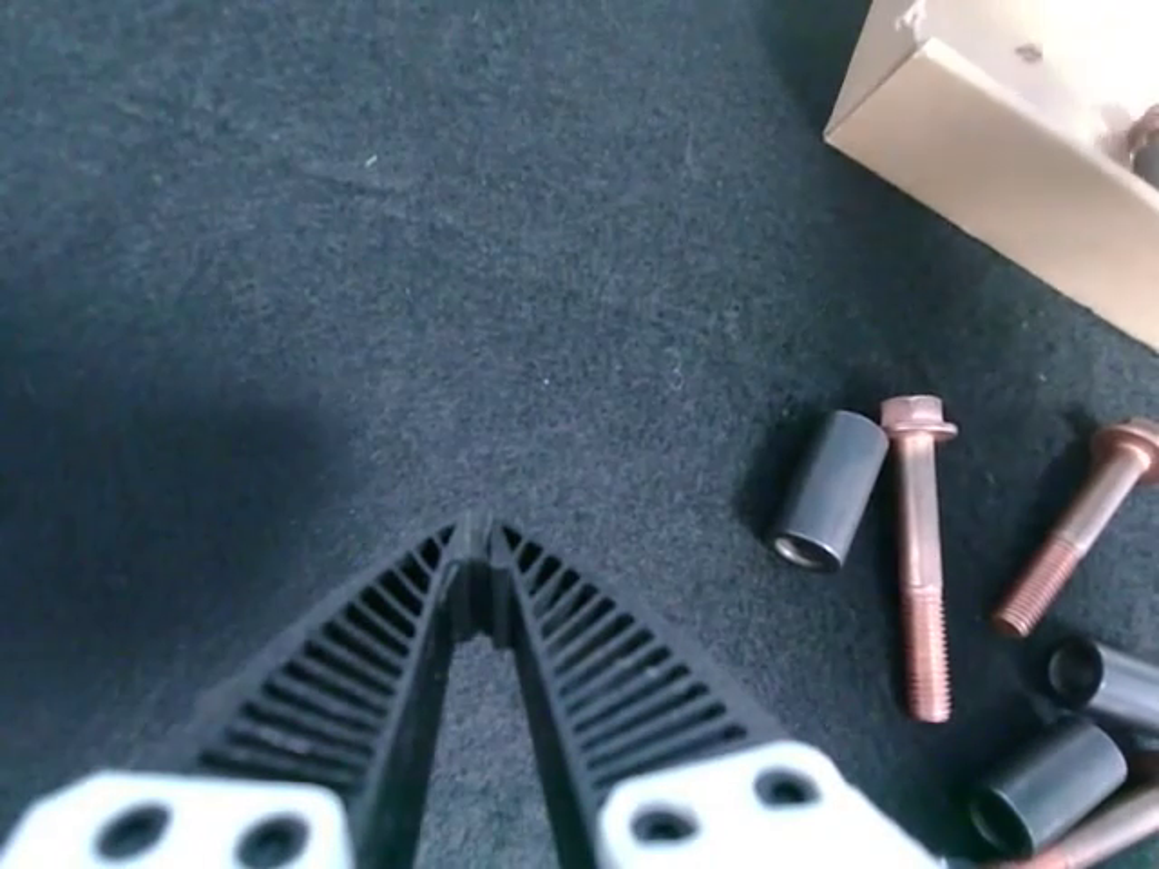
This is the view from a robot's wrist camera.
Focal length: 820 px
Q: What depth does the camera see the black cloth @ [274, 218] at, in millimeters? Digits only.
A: 168
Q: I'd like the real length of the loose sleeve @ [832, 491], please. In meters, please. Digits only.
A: 0.037
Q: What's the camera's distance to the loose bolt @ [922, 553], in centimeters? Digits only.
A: 18.4
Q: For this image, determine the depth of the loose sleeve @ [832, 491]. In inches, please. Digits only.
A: 7.0
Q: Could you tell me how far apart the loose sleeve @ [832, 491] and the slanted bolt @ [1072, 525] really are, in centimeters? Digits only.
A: 6.8
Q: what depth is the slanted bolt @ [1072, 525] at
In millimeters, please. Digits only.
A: 198
